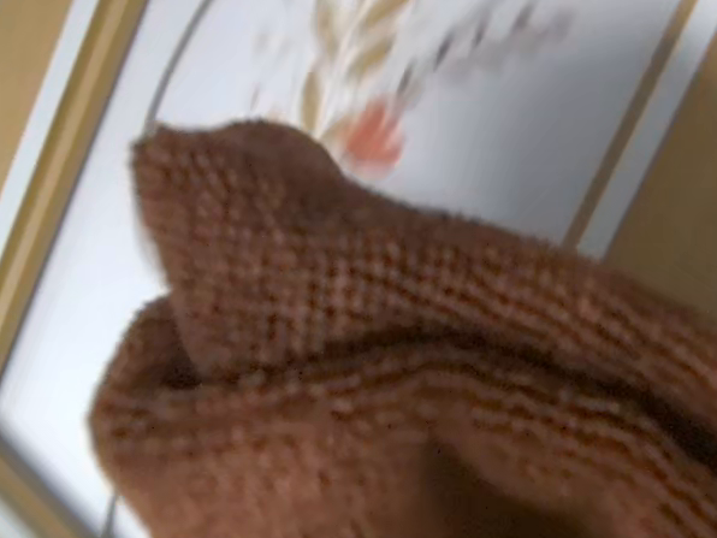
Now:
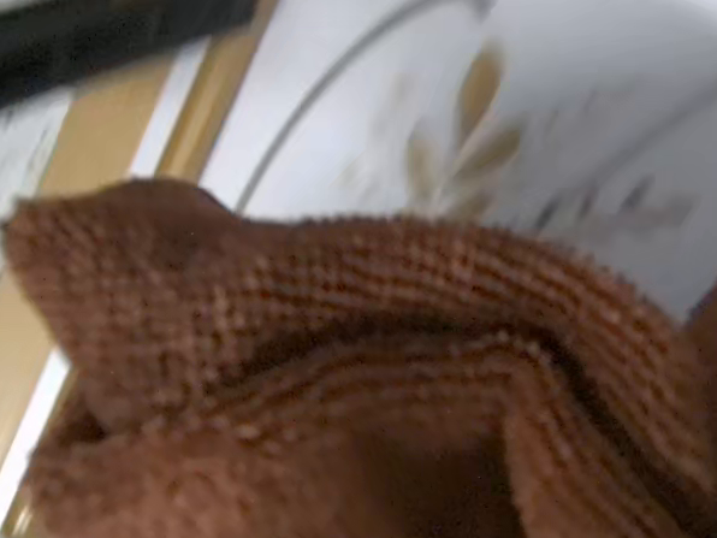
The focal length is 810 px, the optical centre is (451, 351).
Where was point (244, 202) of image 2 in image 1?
[163, 61]
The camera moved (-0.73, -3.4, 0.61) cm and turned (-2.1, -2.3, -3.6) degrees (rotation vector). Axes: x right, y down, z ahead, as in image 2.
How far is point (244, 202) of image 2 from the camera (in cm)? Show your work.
Match in image 1: (163, 61)
Lens distortion: small, but non-square pixels can throw off triangulation
Depth ≈ 14.4 cm
